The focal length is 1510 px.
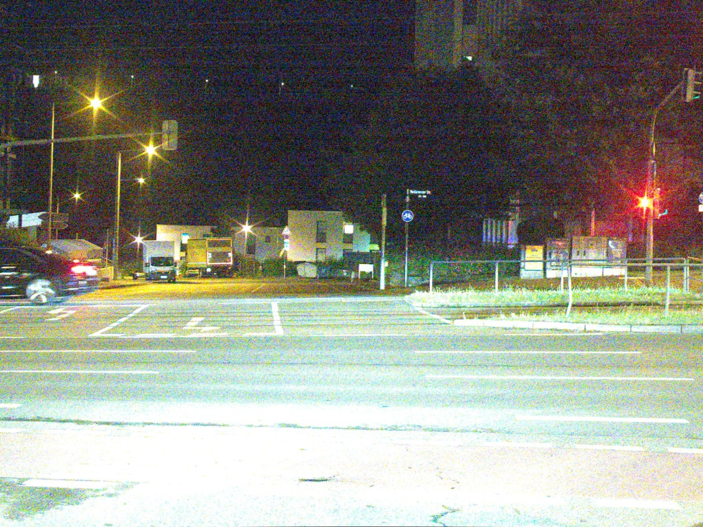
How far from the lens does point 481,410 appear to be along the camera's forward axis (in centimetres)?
1414

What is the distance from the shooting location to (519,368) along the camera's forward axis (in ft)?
59.9

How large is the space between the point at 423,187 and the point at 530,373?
41.2m

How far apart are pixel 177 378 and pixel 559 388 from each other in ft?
13.7

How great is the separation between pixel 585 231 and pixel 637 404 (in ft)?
161

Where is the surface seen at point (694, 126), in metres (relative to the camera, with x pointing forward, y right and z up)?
(61.83, 14.12, 5.61)

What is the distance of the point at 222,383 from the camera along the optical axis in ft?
53.2

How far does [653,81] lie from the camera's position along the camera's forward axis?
5288 centimetres

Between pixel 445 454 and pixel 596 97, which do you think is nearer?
pixel 445 454

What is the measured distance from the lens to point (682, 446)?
39.5ft

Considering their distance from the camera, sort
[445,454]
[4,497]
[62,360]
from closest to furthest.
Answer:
[4,497]
[445,454]
[62,360]

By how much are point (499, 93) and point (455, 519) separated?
2055 inches

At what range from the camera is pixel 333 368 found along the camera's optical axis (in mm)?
18164

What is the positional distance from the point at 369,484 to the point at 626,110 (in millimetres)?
42655

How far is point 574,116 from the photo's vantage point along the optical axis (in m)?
52.3

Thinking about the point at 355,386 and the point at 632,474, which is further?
the point at 355,386

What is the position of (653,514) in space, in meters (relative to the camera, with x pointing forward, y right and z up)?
(8.92, 1.79, -1.48)

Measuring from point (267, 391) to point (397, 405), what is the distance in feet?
5.46

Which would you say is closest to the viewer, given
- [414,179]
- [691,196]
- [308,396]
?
[308,396]

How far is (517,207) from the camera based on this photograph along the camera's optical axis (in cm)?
5936

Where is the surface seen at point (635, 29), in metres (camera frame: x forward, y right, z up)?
(52.14, 9.83, 8.06)

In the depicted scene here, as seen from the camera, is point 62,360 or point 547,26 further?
point 547,26

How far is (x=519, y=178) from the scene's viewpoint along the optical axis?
54181mm
